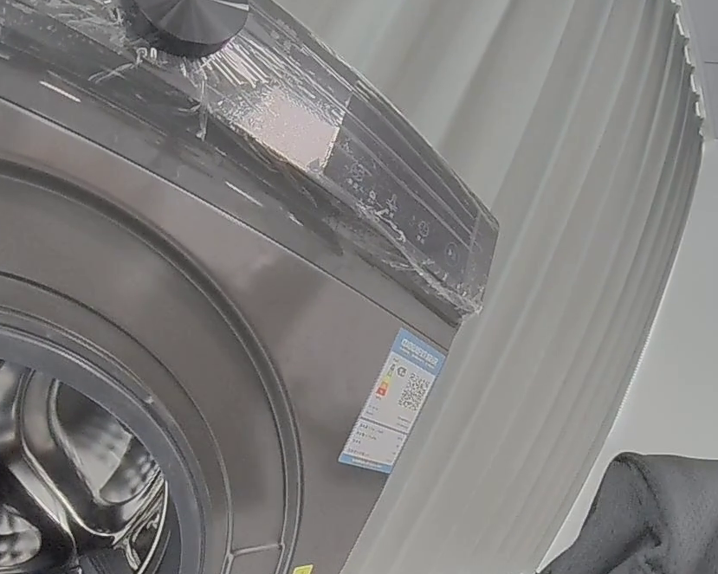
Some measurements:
Now find how far the ribbed steel drum @ [22, 422] is from the point at [454, 189].
[A] 765 mm [B] 489 mm
=> B
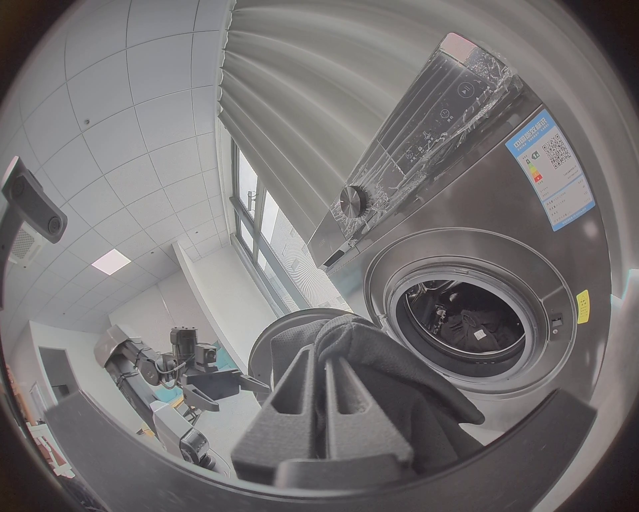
Now find how far the point at [288, 186] is from the point at [296, 239].
[A] 1993 mm [B] 1026 mm [C] 528 mm [D] 272 mm
=> B
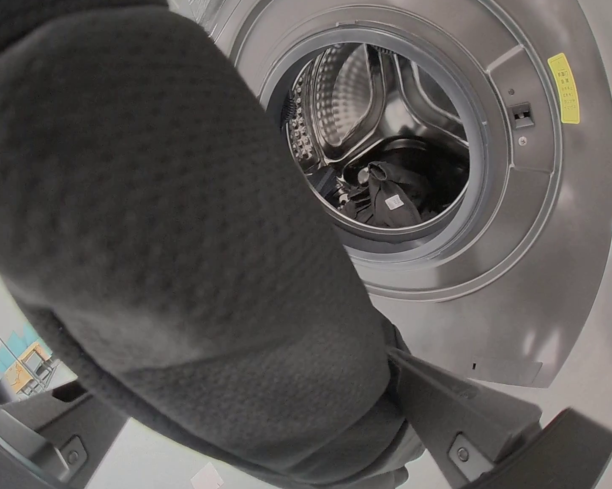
Now find how far the point at [432, 297] is from the point at [372, 115].
[A] 1079 mm [B] 401 mm [C] 658 mm
=> B
